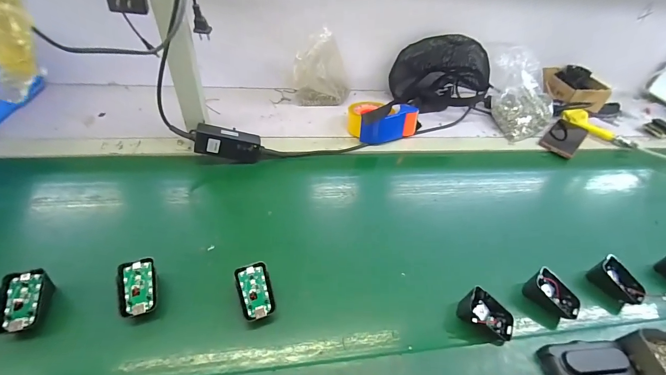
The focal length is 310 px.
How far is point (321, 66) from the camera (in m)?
0.724
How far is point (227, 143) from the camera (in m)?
0.577
